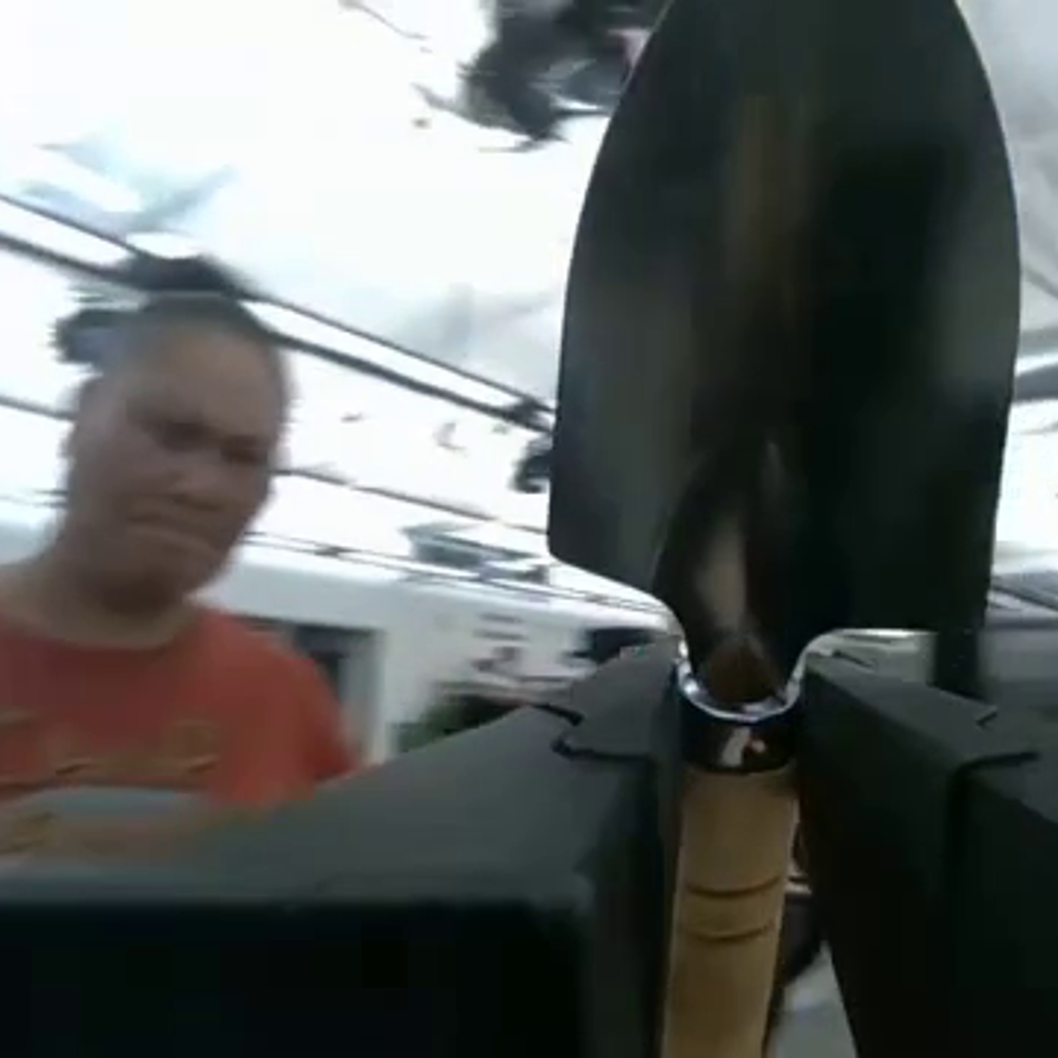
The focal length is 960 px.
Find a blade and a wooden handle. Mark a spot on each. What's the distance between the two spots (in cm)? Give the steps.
Blade: at (792, 354), depth ≈ 9.6 cm
Wooden handle: at (739, 806), depth ≈ 10.0 cm
Gap in the image plane ≈ 4.7 cm
Depth gap = 10.0 − 9.6 = 0.4 cm
Distance = √(gap in the image plane² + depth gap²) = √(4.7² + 0.4²) = 4.7 cm
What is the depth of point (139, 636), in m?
0.801
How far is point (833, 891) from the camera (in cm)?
8.9
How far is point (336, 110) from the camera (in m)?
2.903
